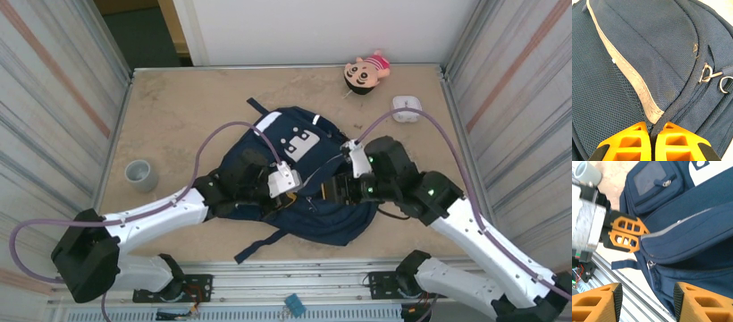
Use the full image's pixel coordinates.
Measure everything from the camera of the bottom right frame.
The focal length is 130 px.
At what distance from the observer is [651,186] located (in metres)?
0.296

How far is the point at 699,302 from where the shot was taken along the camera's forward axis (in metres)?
0.073

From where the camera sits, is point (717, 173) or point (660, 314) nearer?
point (717, 173)

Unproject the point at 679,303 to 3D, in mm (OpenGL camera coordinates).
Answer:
(17, -38, -80)

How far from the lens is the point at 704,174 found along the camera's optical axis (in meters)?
0.232

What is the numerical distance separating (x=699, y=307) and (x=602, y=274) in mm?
408

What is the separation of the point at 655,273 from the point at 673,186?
18.0 centimetres

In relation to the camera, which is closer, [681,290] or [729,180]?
[681,290]

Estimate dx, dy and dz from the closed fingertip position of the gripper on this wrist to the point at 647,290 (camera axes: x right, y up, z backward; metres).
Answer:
(-0.010, -0.088, -0.237)

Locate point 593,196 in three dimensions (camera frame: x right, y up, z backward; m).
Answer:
(-0.073, 0.055, -0.158)

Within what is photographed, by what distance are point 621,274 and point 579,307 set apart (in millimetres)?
335

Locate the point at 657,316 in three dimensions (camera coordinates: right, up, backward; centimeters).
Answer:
(1.2, -17.7, -30.8)

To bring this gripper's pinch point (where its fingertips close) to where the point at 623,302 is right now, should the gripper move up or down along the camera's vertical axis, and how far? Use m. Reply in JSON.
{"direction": "down", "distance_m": 0.135}

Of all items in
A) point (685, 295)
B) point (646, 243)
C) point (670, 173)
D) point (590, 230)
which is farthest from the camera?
point (670, 173)

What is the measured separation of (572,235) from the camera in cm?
10.4

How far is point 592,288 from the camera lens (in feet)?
1.409

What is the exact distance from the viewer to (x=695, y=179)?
24.0 centimetres

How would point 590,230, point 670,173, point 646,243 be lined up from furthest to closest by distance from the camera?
1. point 670,173
2. point 646,243
3. point 590,230

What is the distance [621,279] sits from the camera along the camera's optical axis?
379 mm

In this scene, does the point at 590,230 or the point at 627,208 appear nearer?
the point at 590,230

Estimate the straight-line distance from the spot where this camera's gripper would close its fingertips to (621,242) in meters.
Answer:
0.094

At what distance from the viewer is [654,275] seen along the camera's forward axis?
0.581 ft

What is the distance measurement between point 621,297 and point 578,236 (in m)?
0.060

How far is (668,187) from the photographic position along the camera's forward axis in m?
0.270

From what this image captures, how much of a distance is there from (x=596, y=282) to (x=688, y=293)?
0.420m

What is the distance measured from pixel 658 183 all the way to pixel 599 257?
0.313m

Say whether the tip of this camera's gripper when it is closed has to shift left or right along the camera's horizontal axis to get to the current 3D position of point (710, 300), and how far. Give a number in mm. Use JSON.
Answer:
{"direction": "right", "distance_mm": 33}
